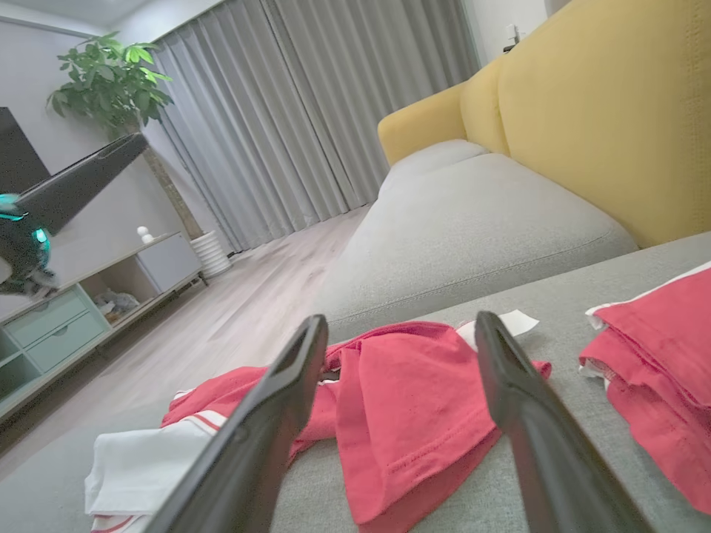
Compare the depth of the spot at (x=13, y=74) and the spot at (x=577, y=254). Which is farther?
the spot at (x=13, y=74)
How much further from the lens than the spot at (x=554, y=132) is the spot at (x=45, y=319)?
roughly 1110 mm
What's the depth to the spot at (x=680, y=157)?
roughly 428 mm
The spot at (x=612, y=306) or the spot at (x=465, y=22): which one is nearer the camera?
the spot at (x=612, y=306)
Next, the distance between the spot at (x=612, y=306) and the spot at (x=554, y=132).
roughly 756 mm
